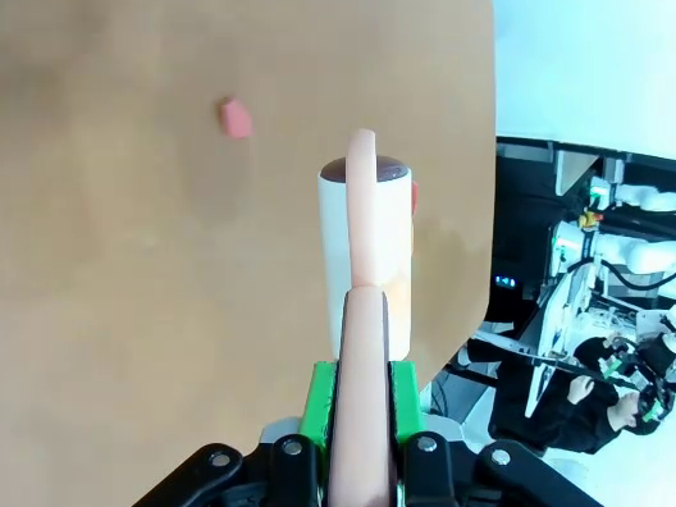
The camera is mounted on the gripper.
Question: Distance from camera: which is greater, the spot at pixel (x=516, y=435) or the spot at pixel (x=233, y=186)?
Answer: spot at pixel (x=516, y=435)

Question: Distance from camera: which is greater, the spot at pixel (x=278, y=151) or the spot at pixel (x=366, y=49)?
Answer: spot at pixel (x=366, y=49)

Question: Distance from camera: which is greater, the spot at pixel (x=206, y=453) or the spot at pixel (x=485, y=48)?
Answer: spot at pixel (x=485, y=48)

Question: Find the distance between the spot at pixel (x=19, y=374) and the camera. Give it in meters. Roughly is fine.
Answer: 0.22

